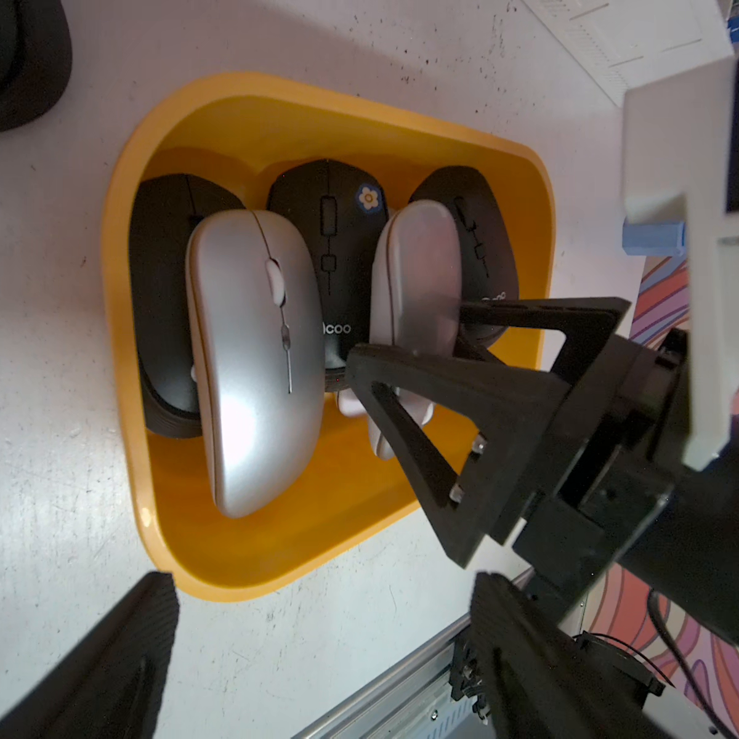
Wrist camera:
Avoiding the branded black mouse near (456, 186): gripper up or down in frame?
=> Down.
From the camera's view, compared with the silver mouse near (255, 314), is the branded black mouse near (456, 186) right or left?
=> Right.
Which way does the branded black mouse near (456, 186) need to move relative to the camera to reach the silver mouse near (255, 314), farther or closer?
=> Closer.
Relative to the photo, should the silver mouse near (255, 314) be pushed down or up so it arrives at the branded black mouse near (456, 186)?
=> Up.
